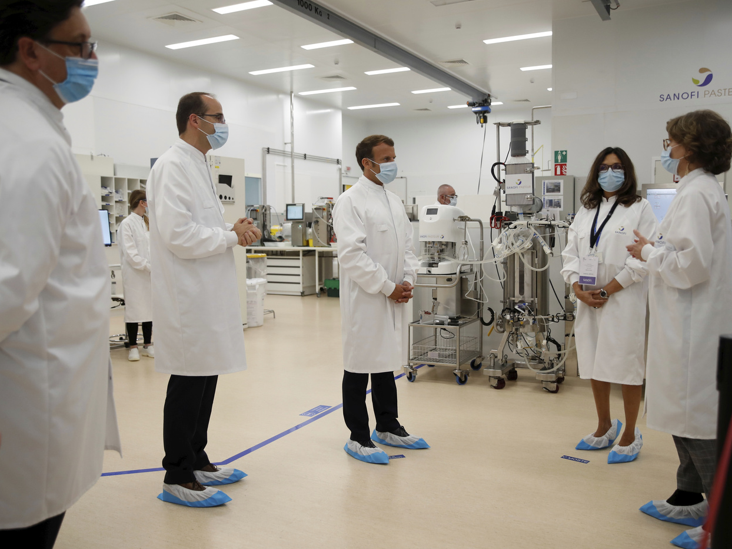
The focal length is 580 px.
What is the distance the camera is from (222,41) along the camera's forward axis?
8458mm

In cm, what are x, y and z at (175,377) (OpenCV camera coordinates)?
(-77, 42, 235)

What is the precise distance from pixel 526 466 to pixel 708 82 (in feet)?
14.1

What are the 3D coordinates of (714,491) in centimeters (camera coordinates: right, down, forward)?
(64, 40, 106)

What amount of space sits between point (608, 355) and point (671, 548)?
103 cm

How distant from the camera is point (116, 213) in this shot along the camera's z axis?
8011mm

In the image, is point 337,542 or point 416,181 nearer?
point 337,542

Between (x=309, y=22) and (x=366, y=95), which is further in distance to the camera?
(x=366, y=95)

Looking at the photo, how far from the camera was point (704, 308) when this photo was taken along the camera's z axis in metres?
2.02

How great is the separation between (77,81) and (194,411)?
4.77ft

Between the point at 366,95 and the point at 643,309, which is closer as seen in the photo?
the point at 643,309

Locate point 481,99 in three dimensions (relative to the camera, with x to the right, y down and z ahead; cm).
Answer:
(235, -357, 1176)

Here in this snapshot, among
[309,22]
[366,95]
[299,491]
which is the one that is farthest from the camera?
[366,95]

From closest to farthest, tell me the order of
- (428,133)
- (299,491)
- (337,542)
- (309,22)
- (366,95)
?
(337,542), (299,491), (309,22), (366,95), (428,133)

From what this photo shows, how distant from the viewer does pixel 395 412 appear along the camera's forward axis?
3147mm

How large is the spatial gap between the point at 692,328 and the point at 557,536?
905mm

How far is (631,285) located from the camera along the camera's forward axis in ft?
9.41

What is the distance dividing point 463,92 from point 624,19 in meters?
5.64

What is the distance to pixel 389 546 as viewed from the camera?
6.84ft

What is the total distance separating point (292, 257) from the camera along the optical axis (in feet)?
32.6

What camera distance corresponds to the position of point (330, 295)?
32.5 ft

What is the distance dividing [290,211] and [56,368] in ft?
30.2

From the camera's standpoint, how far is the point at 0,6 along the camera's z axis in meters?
1.16
